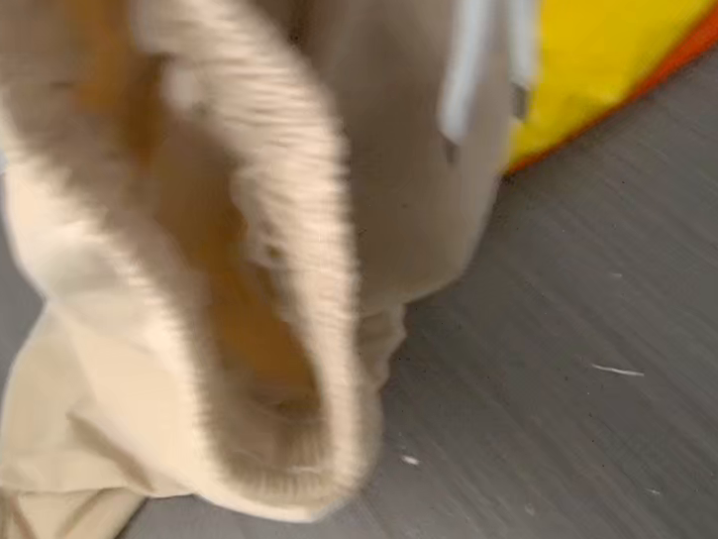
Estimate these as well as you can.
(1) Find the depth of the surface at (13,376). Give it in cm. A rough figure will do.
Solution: 42 centimetres
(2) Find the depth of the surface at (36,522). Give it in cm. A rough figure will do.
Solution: 36 centimetres
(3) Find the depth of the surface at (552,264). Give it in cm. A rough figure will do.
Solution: 41 centimetres
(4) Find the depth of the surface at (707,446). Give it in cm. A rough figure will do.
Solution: 34 centimetres
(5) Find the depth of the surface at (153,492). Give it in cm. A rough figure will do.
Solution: 37 centimetres
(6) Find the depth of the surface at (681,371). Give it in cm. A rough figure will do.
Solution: 37 centimetres
